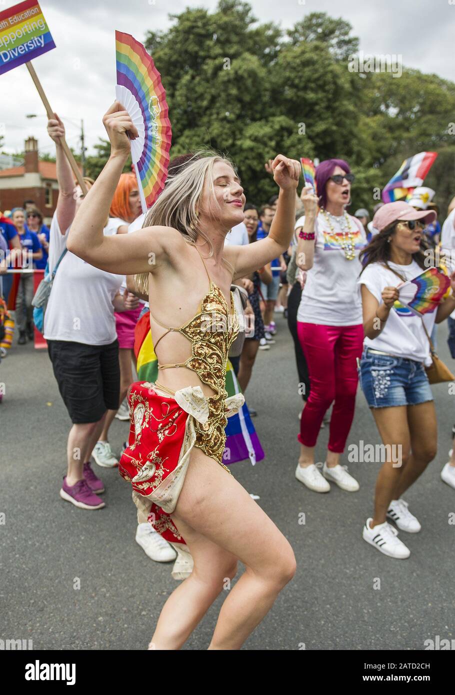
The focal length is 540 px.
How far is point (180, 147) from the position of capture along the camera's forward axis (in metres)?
23.1

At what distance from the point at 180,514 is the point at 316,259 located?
2406 millimetres

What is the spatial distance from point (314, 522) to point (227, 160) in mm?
2297

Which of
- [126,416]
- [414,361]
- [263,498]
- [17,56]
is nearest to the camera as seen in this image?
[17,56]

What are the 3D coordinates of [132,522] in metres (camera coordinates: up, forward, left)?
(-1.07, 3.31, 0.58)

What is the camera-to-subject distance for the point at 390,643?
230 cm

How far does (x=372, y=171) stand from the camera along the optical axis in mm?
25781

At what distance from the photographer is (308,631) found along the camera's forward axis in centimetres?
238

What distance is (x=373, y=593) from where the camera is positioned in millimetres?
2668

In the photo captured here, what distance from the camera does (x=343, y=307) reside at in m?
3.67

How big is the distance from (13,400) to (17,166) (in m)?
48.5

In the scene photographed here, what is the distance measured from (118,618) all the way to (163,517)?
29.1 inches

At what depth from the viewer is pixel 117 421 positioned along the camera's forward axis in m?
5.09

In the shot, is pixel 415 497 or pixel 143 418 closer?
pixel 143 418

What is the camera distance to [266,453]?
14.5ft

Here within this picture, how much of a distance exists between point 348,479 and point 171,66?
25.5 m

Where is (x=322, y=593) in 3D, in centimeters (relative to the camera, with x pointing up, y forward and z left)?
(-120, 265, -47)

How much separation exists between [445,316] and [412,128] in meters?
40.2

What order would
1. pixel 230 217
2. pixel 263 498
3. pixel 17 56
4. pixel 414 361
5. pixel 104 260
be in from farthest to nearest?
pixel 263 498 > pixel 414 361 > pixel 17 56 > pixel 230 217 > pixel 104 260

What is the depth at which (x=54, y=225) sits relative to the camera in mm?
3094

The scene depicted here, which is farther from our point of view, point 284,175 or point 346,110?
point 346,110

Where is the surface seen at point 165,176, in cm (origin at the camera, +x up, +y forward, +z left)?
(59, 186, 21)

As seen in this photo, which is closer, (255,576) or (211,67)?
(255,576)
